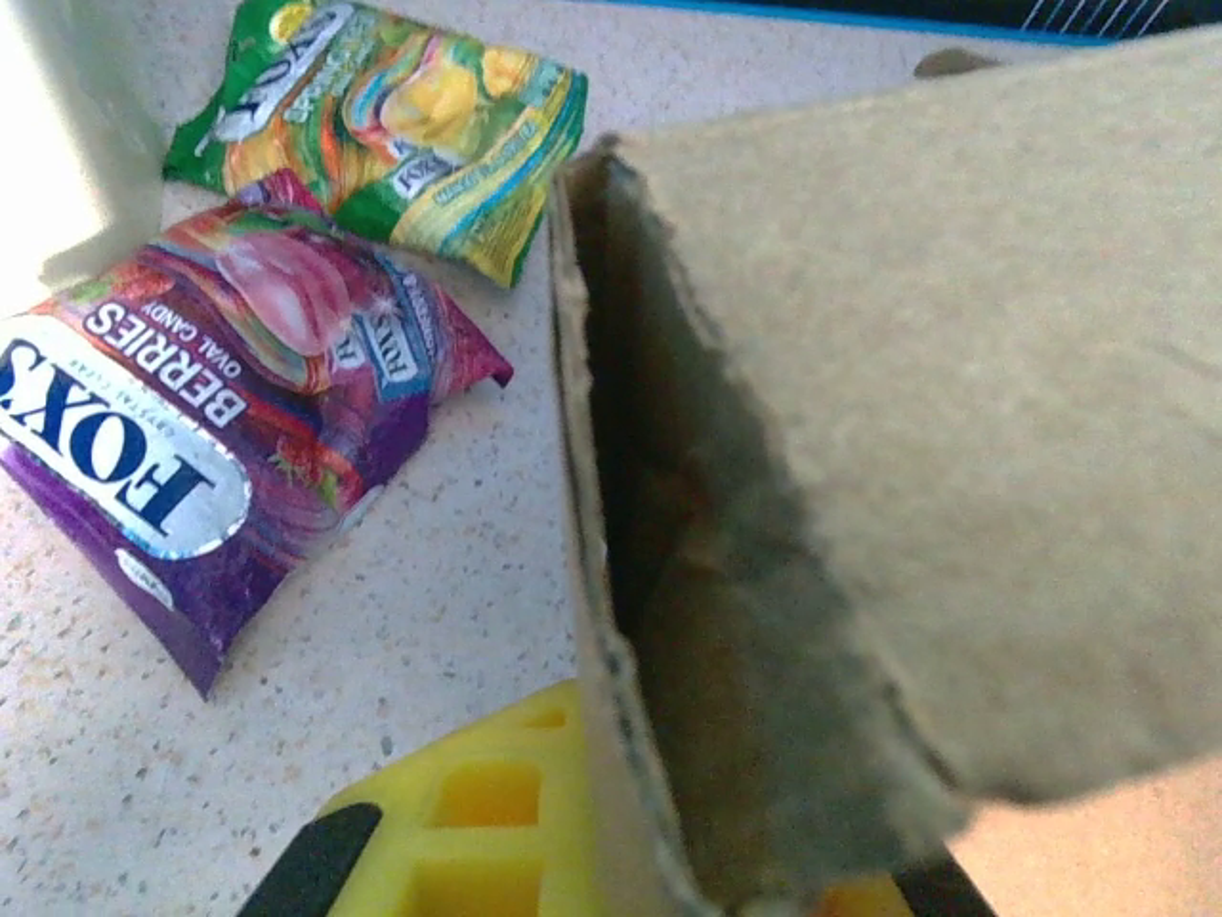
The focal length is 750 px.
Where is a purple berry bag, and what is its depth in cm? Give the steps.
Location: (218, 400)
Endpoints: (73, 538), (360, 242)
Apparent size = √((360 - 73)² + (538 - 242)²) = 412 px
Physical size ≈ 12.8 cm
Depth = focal length × physical size / apparent size = 750 × 12.8 / 412 = 23.3 cm
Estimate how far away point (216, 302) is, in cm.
22.6
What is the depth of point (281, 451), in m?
0.226
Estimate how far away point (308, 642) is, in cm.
22.7
